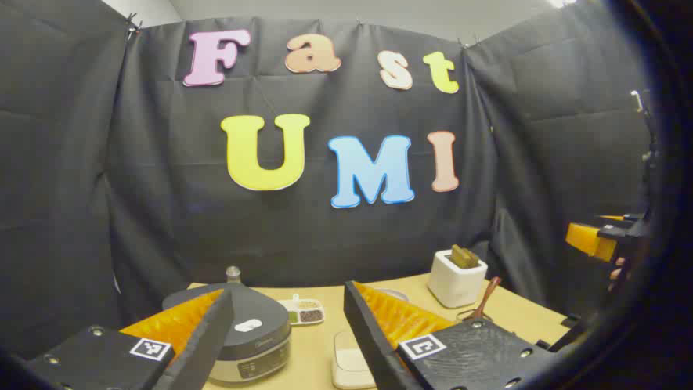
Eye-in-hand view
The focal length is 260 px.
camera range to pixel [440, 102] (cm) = 93.3
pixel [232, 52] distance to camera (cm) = 82.9
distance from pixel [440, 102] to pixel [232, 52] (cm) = 92.7
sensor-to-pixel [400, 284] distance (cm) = 96.5
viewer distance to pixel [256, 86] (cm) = 87.0
